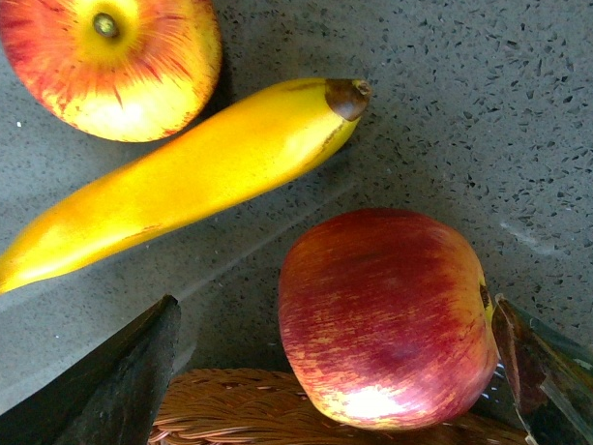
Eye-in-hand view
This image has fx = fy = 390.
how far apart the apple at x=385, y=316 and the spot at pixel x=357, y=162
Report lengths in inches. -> approx. 3.2 inches
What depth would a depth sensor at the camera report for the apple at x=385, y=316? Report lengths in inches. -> approx. 4.0 inches
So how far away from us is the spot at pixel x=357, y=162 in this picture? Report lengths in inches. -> approx. 6.5 inches
